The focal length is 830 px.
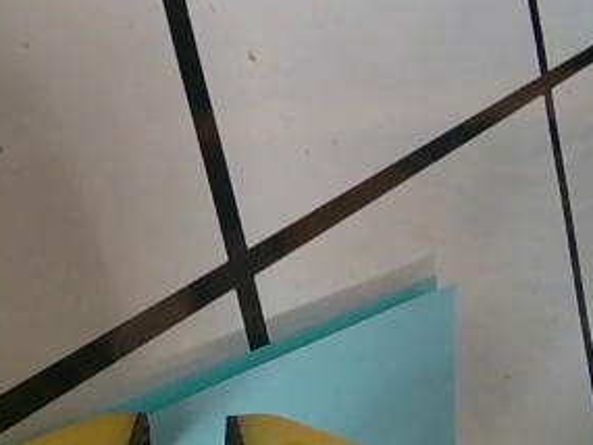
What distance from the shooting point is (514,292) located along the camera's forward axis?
17.6 cm

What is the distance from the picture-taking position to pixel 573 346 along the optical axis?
7.78 inches

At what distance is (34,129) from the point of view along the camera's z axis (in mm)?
88

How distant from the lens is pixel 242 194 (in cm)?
11.4

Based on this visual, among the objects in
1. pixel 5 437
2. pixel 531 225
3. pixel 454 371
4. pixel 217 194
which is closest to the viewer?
pixel 5 437

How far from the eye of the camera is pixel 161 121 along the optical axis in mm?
102

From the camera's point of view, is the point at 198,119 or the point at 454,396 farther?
the point at 454,396

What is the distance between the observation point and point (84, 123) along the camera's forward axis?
9.3cm

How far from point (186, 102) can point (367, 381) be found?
5.7 centimetres

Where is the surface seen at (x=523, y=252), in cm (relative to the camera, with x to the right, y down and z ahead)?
(4.6, 0.6, 17.8)

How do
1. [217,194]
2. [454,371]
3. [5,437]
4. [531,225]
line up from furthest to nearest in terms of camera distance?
1. [531,225]
2. [454,371]
3. [217,194]
4. [5,437]

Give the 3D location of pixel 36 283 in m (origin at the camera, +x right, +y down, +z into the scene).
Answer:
(-0.029, 0.007, 0.089)

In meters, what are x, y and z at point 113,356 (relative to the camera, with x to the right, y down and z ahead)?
(-0.022, 0.016, 0.098)

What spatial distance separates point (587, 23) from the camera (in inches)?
7.92

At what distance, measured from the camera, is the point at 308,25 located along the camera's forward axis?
0.405 ft

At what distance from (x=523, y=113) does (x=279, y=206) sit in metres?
0.077

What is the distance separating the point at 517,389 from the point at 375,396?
0.050 metres

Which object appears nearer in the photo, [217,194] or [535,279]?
[217,194]

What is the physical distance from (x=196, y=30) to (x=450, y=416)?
88mm

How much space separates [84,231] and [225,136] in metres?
0.026

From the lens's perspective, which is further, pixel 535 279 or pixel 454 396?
pixel 535 279

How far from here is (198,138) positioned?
10.7 centimetres
